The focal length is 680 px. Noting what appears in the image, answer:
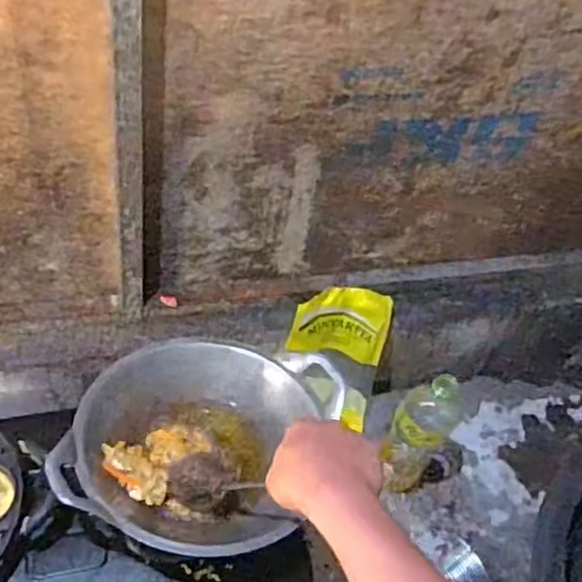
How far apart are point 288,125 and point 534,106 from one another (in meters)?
0.343

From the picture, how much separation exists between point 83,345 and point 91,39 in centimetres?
44.3

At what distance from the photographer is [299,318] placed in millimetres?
1057

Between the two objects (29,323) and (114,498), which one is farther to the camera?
(29,323)

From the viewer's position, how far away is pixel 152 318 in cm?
101.5

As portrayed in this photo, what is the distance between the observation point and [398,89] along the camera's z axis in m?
0.888

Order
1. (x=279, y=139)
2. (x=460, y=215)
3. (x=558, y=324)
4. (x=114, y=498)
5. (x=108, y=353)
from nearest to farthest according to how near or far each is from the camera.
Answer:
(x=114, y=498), (x=279, y=139), (x=108, y=353), (x=460, y=215), (x=558, y=324)

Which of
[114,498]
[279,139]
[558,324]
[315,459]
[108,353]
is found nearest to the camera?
[315,459]

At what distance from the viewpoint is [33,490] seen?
0.772 m

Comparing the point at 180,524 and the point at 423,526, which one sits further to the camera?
the point at 423,526

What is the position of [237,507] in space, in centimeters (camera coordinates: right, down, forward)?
(-6.9, 27.1, 81.6)

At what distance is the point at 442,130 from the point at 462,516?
564 mm

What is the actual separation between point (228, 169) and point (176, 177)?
6.9 cm

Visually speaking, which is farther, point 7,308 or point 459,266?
point 459,266

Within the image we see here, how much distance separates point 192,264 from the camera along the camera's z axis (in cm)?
100.4

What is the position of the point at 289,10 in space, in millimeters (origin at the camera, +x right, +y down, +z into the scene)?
(-6, -296, 773)

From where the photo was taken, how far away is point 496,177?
41.45 inches

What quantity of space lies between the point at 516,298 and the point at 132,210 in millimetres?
690

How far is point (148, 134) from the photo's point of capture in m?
0.835

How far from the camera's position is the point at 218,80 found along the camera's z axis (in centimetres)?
81.2

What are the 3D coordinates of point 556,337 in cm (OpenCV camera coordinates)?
(46.5, 9.1, 124.9)

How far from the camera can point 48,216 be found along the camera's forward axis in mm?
883

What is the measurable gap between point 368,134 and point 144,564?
2.033 ft
